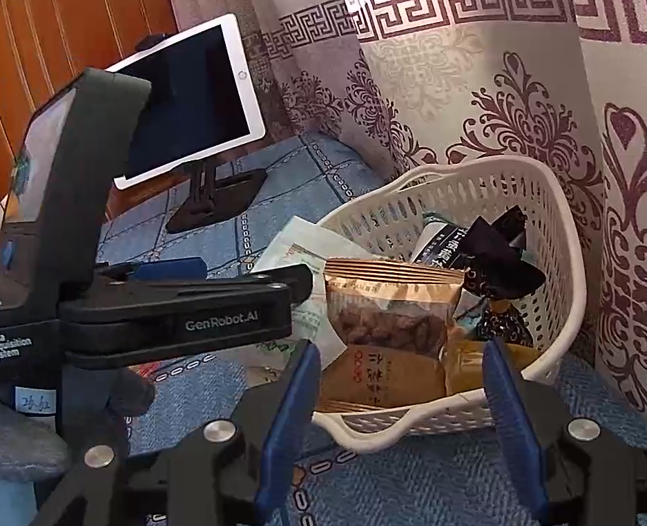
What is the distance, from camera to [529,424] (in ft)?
0.24

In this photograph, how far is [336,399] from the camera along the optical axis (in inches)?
7.61

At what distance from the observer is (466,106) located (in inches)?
10.49

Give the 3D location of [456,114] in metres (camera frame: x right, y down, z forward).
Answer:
(0.090, -0.104, 0.273)

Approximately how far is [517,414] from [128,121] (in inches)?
5.80

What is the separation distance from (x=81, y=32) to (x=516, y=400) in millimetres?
1264

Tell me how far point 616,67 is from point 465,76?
7.13 inches

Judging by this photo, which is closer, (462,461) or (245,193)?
(462,461)

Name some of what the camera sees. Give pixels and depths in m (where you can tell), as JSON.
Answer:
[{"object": "brown-gold bag", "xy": [391, 330], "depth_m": 0.182}, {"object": "black wrapper", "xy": [498, 261], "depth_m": 0.169}, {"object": "white plastic basket", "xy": [550, 227]}]

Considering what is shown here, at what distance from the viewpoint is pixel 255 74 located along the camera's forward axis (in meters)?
0.71

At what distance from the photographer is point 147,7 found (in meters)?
0.91

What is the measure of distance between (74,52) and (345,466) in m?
1.21

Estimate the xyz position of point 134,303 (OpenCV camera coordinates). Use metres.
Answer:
(-0.058, 0.013, 0.121)

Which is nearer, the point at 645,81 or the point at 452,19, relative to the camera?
the point at 645,81

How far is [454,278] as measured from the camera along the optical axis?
0.18 meters

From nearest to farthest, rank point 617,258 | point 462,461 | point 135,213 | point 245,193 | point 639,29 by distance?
point 639,29
point 617,258
point 462,461
point 245,193
point 135,213

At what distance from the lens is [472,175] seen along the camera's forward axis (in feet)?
0.80

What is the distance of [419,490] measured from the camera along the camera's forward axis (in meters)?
0.18
